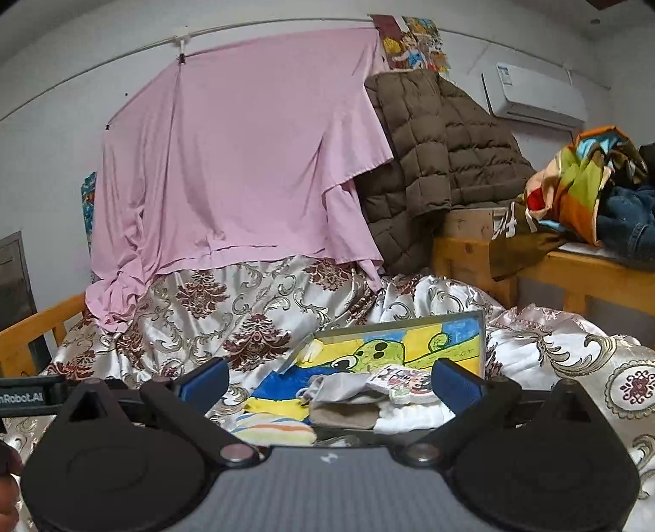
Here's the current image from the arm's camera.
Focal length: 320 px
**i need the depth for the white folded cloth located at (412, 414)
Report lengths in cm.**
Around 31.8 centimetres

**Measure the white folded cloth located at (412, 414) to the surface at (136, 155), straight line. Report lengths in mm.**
Around 1382 millimetres

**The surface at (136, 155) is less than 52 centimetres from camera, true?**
Nope

